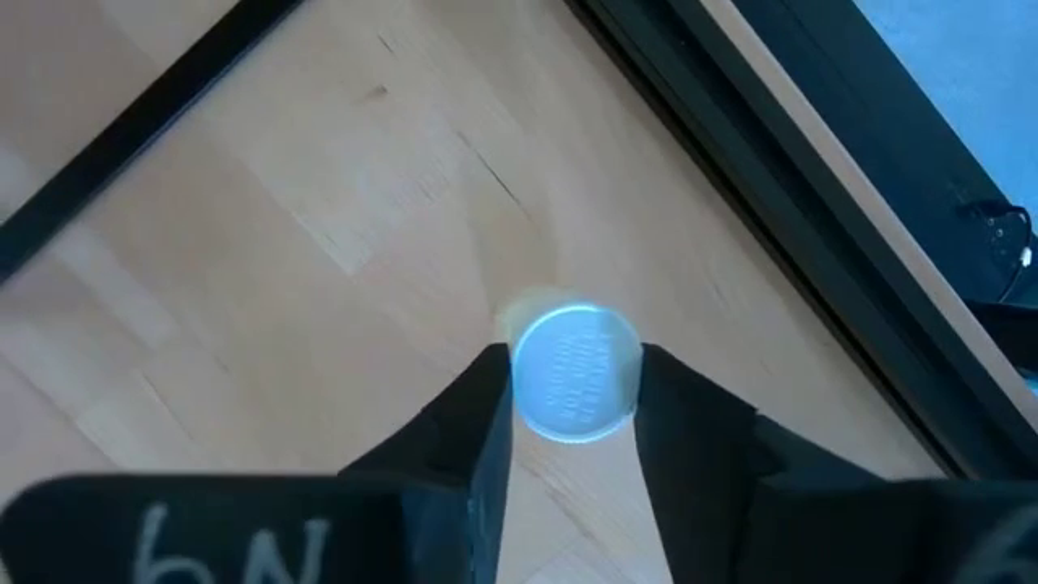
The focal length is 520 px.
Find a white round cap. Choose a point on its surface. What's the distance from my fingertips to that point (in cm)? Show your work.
Where the fingertips would meet: at (569, 379), depth ≈ 10.9 cm
White round cap: at (578, 347), depth ≈ 9.9 cm
Forward = object depth - fingertip depth = 9.9 - 10.9 = -1.0 cm
Right of the fingertips ≈ 0.1 cm
Down from the fingertips ≈ -0.8 cm
Total distance = sqrt(forward^2 + right^2 + down^2) = sqrt((-1.0)^2 + 0.1^2 + (-0.8)^2) = 1.3 cm
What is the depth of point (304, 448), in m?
0.17
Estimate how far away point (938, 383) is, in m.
0.16
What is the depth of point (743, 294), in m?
0.17
